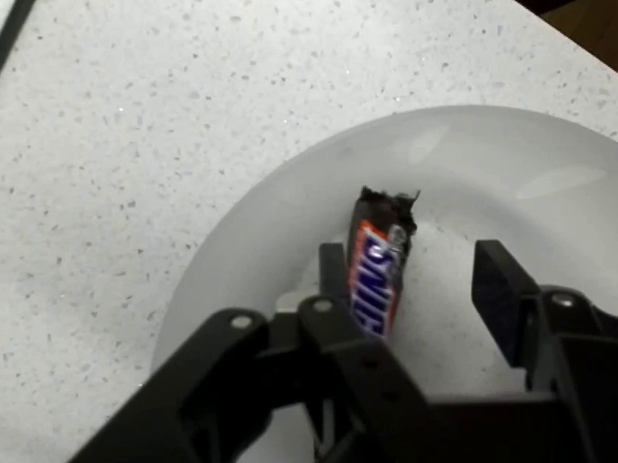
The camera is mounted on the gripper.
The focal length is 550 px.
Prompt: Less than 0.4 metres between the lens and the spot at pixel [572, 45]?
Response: yes

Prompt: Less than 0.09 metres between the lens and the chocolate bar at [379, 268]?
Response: no

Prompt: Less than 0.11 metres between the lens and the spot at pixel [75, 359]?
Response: no

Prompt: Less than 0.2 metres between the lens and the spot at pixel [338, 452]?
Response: yes

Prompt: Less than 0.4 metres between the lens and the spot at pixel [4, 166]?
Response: yes

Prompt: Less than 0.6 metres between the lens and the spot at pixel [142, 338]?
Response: yes

